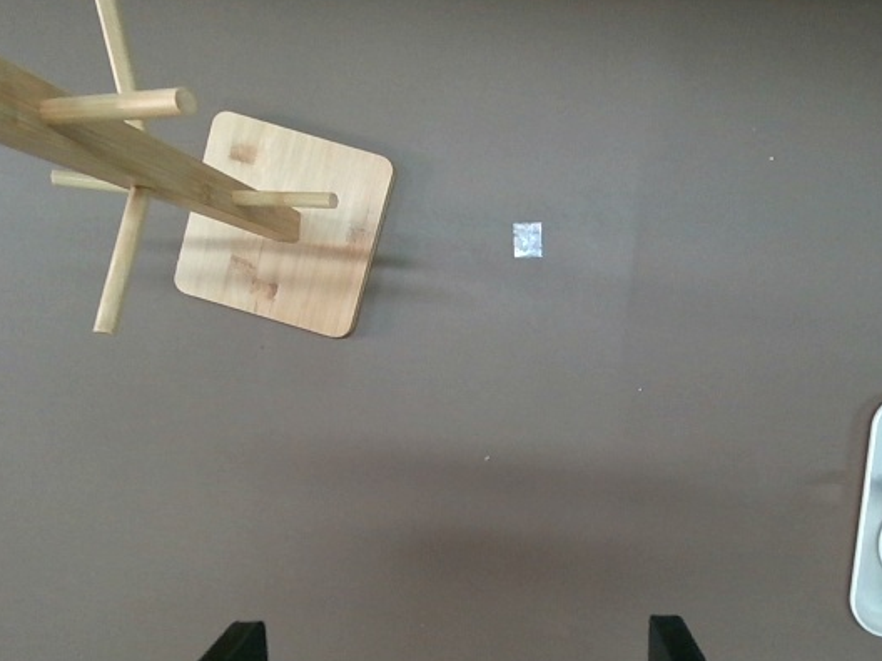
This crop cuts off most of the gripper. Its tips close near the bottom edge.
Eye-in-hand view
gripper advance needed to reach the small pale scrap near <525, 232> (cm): 41
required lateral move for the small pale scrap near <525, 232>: right
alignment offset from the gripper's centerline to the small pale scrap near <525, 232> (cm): right 3, then up 16
